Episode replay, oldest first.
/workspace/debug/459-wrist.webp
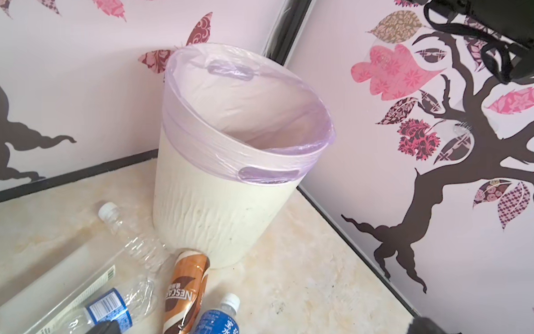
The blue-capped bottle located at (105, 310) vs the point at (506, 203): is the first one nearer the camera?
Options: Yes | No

Yes

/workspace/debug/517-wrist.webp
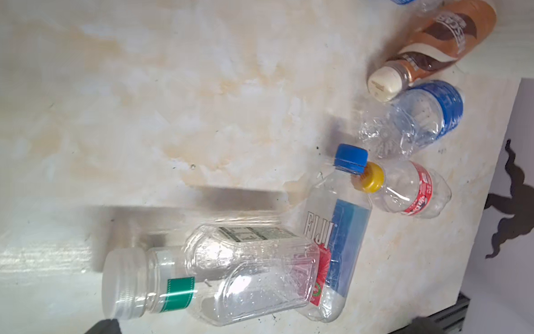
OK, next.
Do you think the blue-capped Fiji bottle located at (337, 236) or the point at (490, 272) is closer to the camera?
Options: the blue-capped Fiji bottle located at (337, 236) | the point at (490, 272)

the blue-capped Fiji bottle located at (337, 236)

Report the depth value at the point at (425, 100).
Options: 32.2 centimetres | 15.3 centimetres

32.2 centimetres

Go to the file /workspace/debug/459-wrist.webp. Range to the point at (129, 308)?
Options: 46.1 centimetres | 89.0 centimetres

46.1 centimetres

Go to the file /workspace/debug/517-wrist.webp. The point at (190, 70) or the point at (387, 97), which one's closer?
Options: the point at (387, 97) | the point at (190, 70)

the point at (190, 70)

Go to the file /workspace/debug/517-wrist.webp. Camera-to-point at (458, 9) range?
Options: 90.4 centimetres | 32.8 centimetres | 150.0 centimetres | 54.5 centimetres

32.8 centimetres

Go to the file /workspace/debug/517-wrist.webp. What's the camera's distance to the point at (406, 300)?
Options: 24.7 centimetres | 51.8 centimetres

51.8 centimetres

